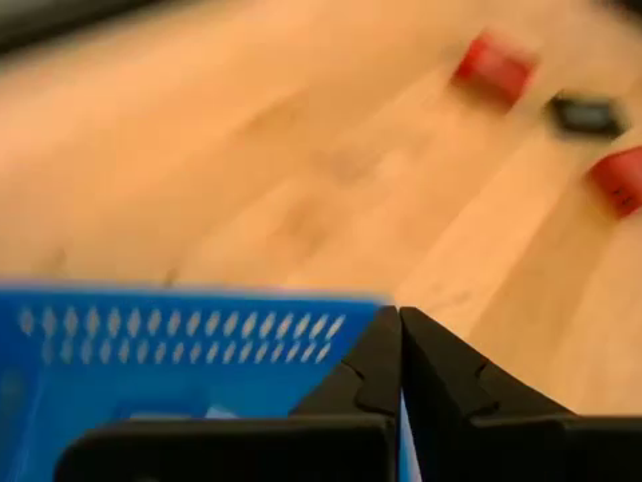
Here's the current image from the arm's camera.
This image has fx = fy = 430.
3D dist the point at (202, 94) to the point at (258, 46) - 3 in.
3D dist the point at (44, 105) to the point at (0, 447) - 7 in.
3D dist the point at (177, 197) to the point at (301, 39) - 7 in.
